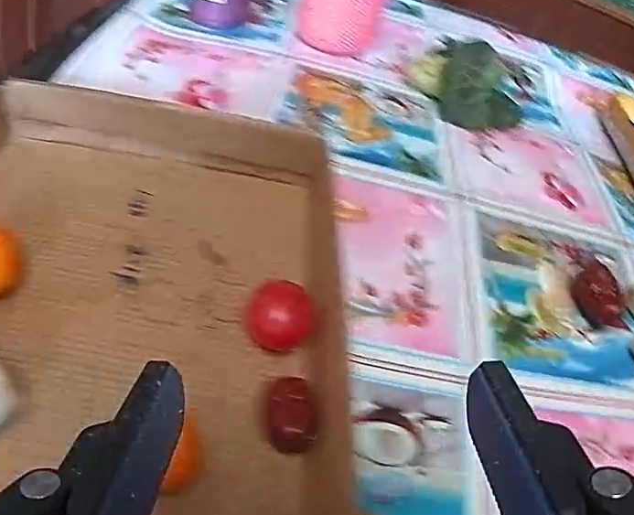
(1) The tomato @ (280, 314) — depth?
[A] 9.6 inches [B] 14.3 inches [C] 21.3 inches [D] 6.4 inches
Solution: A
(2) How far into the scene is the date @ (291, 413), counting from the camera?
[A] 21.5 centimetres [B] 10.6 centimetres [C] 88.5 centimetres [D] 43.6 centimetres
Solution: A
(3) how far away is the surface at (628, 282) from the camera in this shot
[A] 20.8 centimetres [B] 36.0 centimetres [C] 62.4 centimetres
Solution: B
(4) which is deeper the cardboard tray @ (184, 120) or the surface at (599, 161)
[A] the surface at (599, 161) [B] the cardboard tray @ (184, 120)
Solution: A
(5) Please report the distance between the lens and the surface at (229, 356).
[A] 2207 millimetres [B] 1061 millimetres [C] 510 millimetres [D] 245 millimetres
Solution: D
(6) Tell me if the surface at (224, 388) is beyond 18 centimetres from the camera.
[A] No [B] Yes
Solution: B
